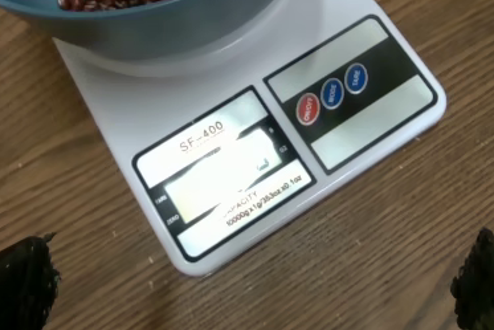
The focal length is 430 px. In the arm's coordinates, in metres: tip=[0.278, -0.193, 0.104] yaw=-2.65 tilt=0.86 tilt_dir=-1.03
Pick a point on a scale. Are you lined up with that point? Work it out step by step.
Scale: pixel (244, 123)
Spot straight below the gripper: (275, 279)
Error right in the picture ≈ -0.015 m
Error up in the picture ≈ 0.068 m
Picture right, in the arm's axes = (cos(yaw), sin(yaw)) = (cos(-2.65), sin(-2.65)) = (-0.882, -0.472)
Picture up, in the arm's axes = (-sin(yaw), cos(yaw)) = (0.472, -0.882)
Move = error right × picture right + error up × picture up = -0.015 × (-0.882, -0.472) + 0.068 × (0.472, -0.882) = (0.045, -0.053) m
New position = tip + move = (0.278, -0.193) + (0.045, -0.053) = (0.323, -0.246) m
Distance to move = √(0.045² + (-0.053)²) = 0.070 m
Lined up (within 0.02 m)? 0.070 ≥ 0.02, so no
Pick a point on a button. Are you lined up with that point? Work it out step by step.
Button: pixel (309, 102)
Spot straight below the gripper: (275, 279)
Error right in the picture ≈ 0.016 m
Error up in the picture ≈ 0.079 m
Picture right, in the arm's axes = (cos(yaw), sin(yaw)) = (cos(-2.65), sin(-2.65)) = (-0.882, -0.472)
Picture up, in the arm's axes = (-sin(yaw), cos(yaw)) = (0.472, -0.882)
Move = error right × picture right + error up × picture up = 0.016 × (-0.882, -0.472) + 0.079 × (0.472, -0.882) = (0.023, -0.077) m
New position = tip + move = (0.278, -0.193) + (0.023, -0.077) = (0.301, -0.270) m
Distance to move = √(0.023² + (-0.077)²) = 0.080 m
Lined up (within 0.02 m)? 0.080 ≥ 0.02, so no
